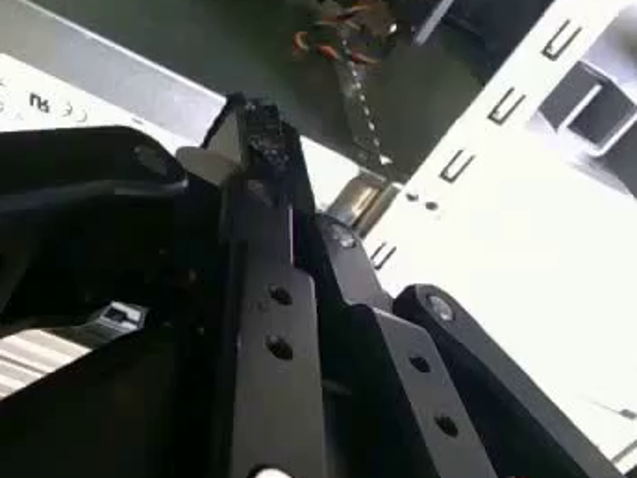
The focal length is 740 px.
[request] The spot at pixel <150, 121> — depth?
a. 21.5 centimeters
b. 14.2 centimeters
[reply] a
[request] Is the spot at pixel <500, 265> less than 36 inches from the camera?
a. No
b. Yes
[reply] b
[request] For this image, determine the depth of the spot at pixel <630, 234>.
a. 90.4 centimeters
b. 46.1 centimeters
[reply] b
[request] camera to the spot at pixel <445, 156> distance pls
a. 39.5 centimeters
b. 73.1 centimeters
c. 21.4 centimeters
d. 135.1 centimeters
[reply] c
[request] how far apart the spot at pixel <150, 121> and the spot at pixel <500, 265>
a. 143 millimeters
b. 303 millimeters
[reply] b
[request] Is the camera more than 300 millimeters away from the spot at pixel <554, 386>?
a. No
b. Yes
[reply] b
